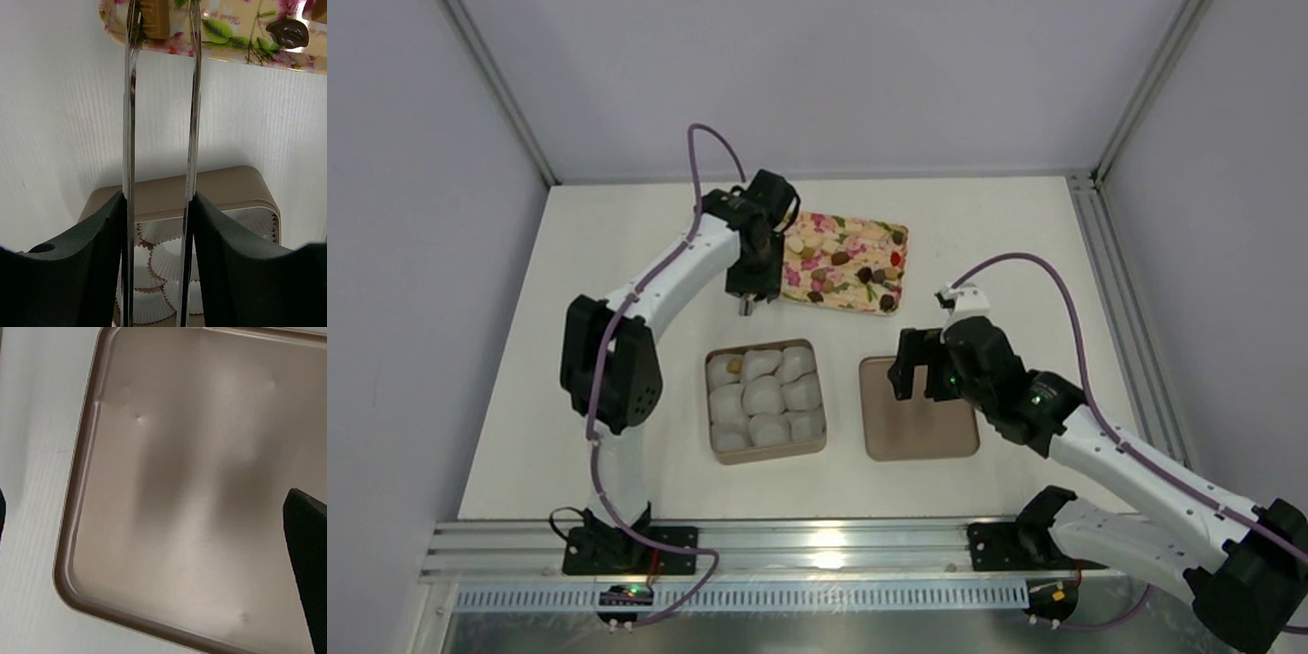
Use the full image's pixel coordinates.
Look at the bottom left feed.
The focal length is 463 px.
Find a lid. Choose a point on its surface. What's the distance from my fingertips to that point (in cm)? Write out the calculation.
Where the fingertips would meet: at (141, 499), depth ≈ 14.9 cm
Lid: at (243, 503), depth ≈ 26.2 cm
Forward = object depth - fingertip depth = 26.2 - 14.9 = 11.3 cm
Right of the fingertips ≈ 5.6 cm
Down from the fingertips ≈ 1.6 cm
Total distance = sqrt(forward^2 + right^2 + down^2) = sqrt(11.3^2 + 5.6^2 + 1.6^2) = 12.7 cm
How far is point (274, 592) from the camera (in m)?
0.258
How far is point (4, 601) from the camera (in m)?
0.303
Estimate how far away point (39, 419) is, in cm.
29.7
